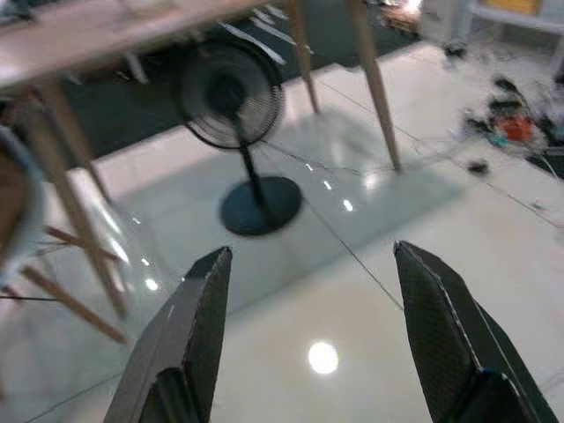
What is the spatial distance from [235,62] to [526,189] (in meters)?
0.98

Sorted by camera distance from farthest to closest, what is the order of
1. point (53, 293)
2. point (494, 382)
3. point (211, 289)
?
point (53, 293) → point (211, 289) → point (494, 382)

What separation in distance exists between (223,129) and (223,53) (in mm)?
198

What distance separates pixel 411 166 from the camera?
1.30 m

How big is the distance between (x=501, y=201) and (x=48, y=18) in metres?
1.38

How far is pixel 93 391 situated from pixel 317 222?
773 mm

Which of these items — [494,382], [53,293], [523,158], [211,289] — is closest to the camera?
[494,382]

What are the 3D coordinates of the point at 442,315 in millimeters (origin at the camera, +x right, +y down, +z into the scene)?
(35, 23, 80)

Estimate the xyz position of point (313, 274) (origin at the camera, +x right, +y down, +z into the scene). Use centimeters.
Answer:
(8.0, 18.4, 103.2)

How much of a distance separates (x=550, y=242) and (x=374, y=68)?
0.69 meters

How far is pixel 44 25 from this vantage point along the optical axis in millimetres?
888

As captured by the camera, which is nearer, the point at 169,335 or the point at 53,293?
the point at 169,335

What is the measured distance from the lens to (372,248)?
106.4 centimetres

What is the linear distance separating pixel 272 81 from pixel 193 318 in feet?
3.32

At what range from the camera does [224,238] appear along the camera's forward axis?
3.932 feet

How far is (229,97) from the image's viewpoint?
0.99 meters

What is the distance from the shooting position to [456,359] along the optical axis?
2.85 inches

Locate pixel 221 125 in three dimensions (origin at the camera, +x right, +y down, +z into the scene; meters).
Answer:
(-0.179, -0.238, 1.009)

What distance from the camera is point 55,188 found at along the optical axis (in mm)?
831

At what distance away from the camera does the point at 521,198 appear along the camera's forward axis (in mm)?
1112

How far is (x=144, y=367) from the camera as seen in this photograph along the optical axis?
6.7cm

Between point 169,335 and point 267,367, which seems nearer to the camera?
point 169,335
